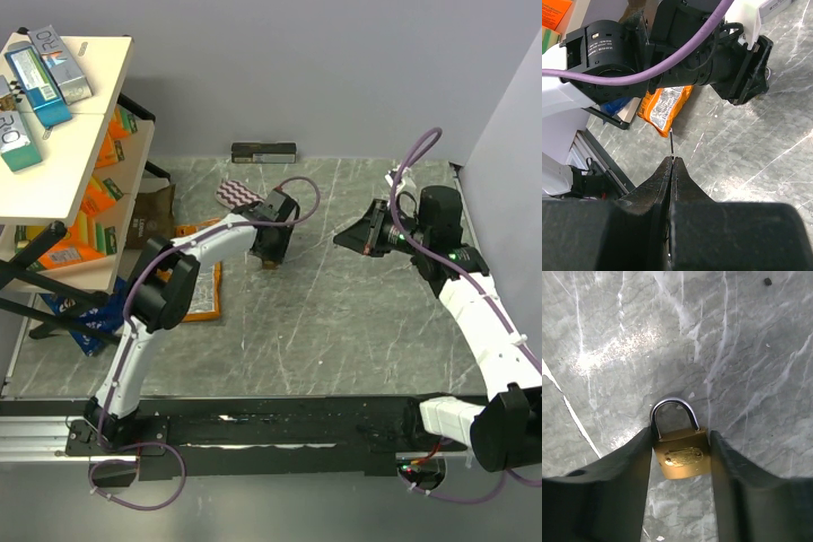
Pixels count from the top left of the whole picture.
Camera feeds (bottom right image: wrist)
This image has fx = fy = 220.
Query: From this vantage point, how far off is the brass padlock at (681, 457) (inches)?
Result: about 5.8 in
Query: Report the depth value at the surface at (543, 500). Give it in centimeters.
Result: about 4.1 cm
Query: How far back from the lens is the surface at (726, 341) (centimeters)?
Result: about 13.2 cm
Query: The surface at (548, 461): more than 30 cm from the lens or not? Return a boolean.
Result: false
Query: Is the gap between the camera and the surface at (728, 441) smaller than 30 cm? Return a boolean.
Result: true
